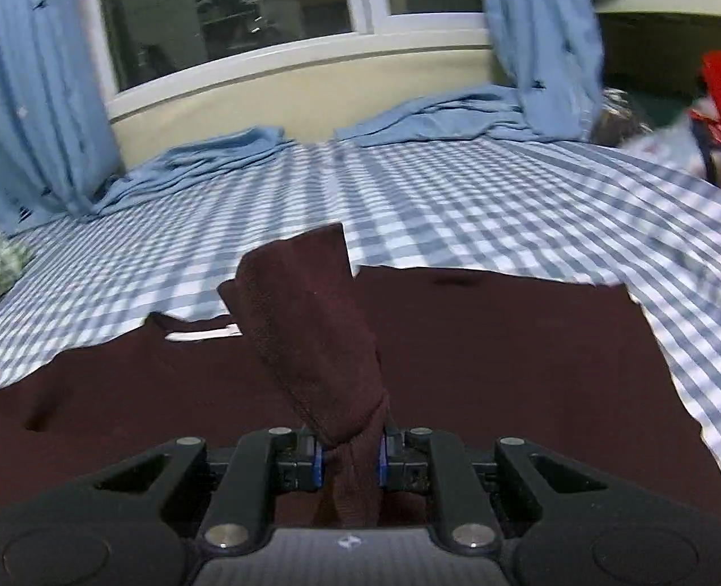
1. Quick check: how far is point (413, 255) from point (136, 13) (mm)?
1235 mm
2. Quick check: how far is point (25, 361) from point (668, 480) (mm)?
596 mm
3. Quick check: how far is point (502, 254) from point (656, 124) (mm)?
735 mm
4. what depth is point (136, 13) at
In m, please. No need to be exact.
0.95 m
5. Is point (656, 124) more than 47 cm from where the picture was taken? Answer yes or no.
yes
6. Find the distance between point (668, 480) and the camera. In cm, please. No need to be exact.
15 cm
